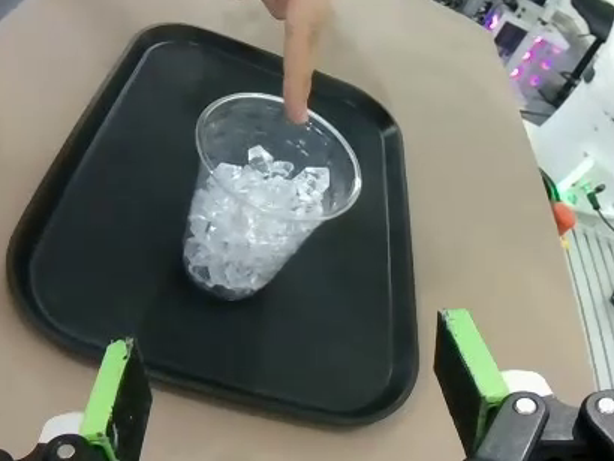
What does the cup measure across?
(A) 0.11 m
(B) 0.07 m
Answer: A
